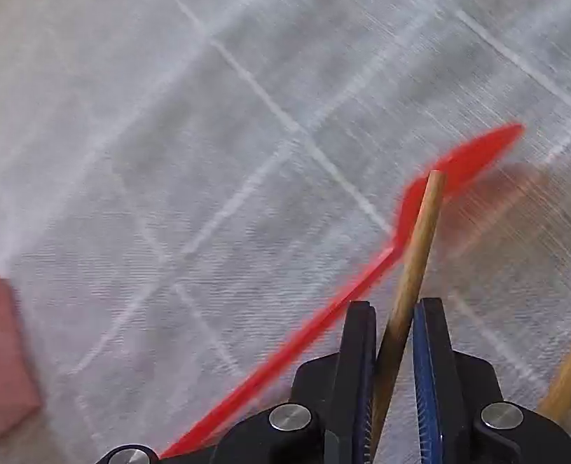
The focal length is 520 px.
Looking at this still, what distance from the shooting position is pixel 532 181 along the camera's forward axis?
14.7 centimetres

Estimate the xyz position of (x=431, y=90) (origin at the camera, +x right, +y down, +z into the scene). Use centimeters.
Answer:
(4.9, -4.8, 16.9)

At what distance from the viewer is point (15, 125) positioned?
0.274 m

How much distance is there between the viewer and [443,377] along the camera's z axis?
7.6 cm

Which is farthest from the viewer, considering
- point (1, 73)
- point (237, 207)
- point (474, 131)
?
point (1, 73)

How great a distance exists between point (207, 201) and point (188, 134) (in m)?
0.032

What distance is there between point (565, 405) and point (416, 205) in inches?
2.98

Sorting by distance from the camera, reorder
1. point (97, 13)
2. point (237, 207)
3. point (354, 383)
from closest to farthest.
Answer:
point (354, 383) < point (237, 207) < point (97, 13)

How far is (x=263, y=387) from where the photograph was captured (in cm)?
16.7

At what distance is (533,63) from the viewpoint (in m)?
0.156

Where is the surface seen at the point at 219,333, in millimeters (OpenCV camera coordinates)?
(-24, 35, 180)

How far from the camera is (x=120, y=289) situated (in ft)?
0.668

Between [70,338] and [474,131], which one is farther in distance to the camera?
[70,338]

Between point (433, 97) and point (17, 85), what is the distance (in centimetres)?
25.2

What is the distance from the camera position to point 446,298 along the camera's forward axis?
15.1 cm

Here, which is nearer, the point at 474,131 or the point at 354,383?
the point at 354,383

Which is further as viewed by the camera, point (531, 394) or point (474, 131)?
point (474, 131)

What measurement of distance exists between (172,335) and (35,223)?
105 mm

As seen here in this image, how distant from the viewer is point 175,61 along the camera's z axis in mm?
226

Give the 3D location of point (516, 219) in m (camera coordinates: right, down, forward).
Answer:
(0.069, -0.003, 0.147)

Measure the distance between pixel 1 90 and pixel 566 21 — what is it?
0.319 meters

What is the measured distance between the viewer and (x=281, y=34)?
20.3cm
